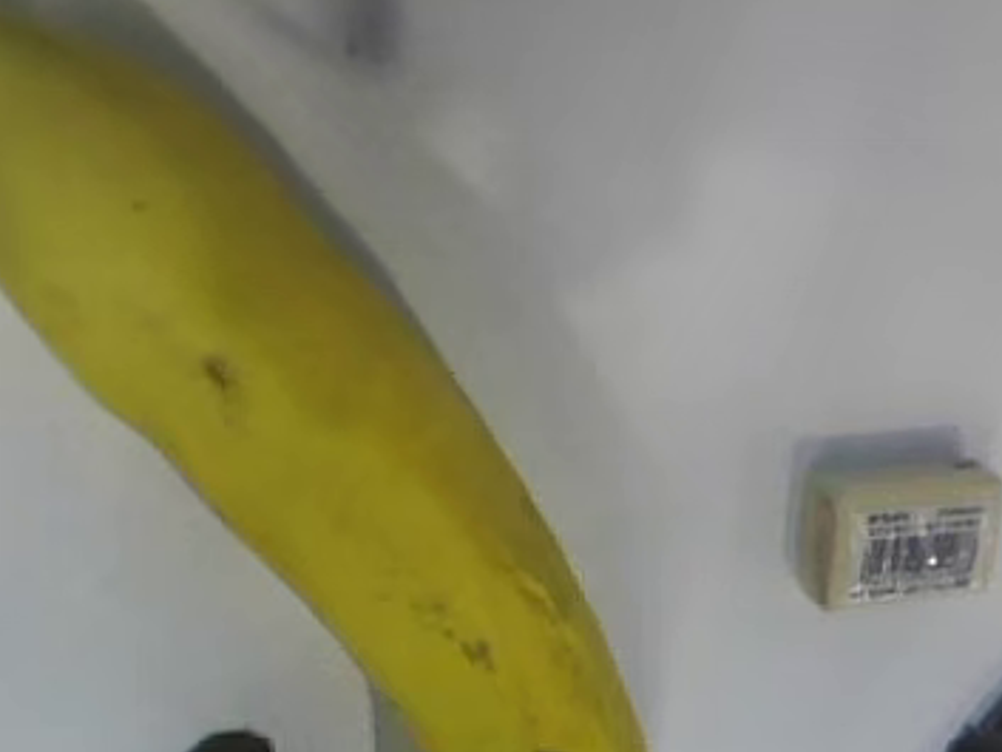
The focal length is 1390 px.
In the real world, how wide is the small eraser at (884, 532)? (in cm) about 2.1 centimeters
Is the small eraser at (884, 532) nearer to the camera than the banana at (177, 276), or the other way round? the banana
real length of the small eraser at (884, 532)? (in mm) about 33 millimeters
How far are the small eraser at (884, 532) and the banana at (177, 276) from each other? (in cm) about 12.2 centimeters
